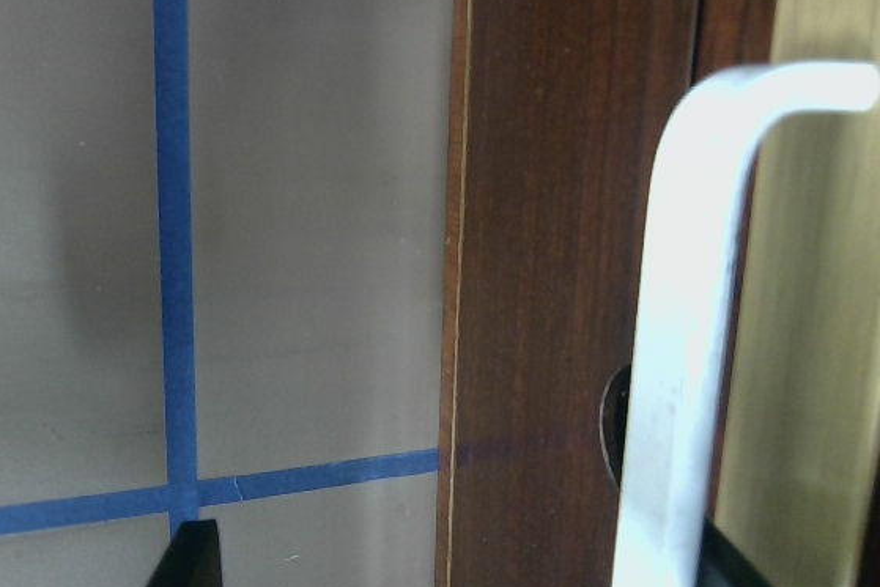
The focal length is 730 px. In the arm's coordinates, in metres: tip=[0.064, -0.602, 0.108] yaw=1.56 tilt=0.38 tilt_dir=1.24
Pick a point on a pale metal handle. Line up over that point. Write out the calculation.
Pale metal handle: pixel (676, 364)
Spot straight below the gripper: (308, 370)
Gap right in the image ≈ 0.026 m
Gap up in the image ≈ 0.049 m
Image right, in the arm's axes = (cos(yaw), sin(yaw)) = (cos(1.56), sin(1.56)) = (0.011, 1.000)
Image up, in the arm's axes = (-sin(yaw), cos(yaw)) = (-1.000, 0.011)
Move = gap right · image right + gap up · image up = 0.026 · (0.011, 1.000) + 0.049 · (-1.000, 0.011) = (-0.049, 0.027) m
Target = tip + move = (0.064, -0.602) + (-0.049, 0.027) = (0.015, -0.575) m
Length of the move = √((-0.049)² + 0.027²) = 0.056 m
Lined up to begin with (within 0.02 m)? 0.056 ≥ 0.02, so no
